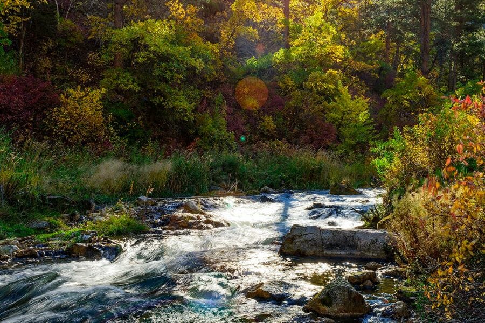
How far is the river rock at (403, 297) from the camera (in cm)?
430.1
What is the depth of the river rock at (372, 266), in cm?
560.9
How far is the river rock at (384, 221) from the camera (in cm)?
718.8
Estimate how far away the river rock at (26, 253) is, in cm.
634.4
